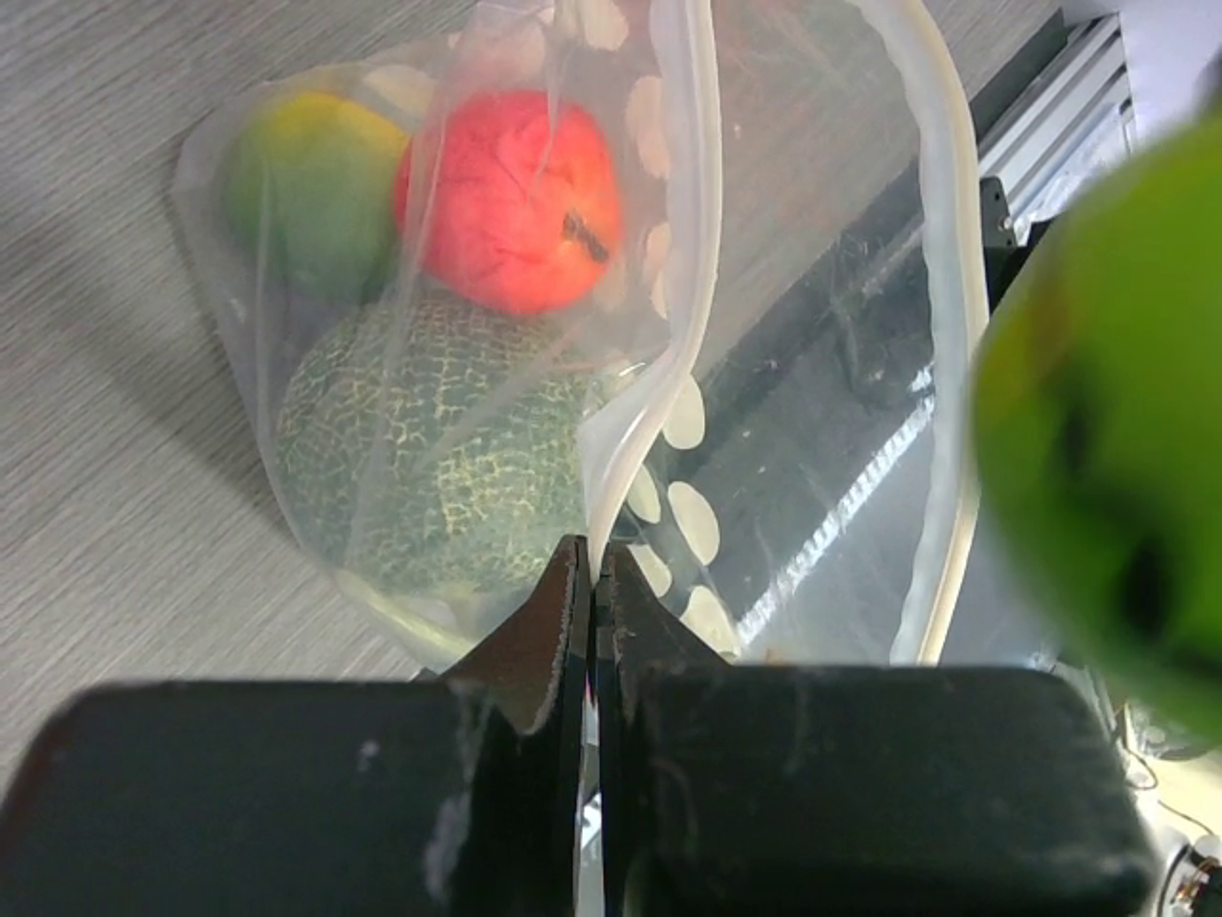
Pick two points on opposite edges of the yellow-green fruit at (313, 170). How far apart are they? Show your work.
True size ≈ 7.7 cm
Edges: (301, 289), (321, 92)
Apparent size = √((321 − 301)² + (289 − 92)²) = 198 px
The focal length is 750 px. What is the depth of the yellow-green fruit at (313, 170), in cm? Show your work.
Distance from the camera = focal length × true size ÷ apparent size = 750 × 7.7 ÷ 198 = 29.2 cm
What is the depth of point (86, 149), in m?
0.254
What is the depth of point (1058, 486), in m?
0.070
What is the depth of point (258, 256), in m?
0.289
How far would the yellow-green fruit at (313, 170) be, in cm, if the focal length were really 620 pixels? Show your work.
Distance from the camera = focal length × true size ÷ apparent size = 620 × 7.7 ÷ 198 = 24.1 cm
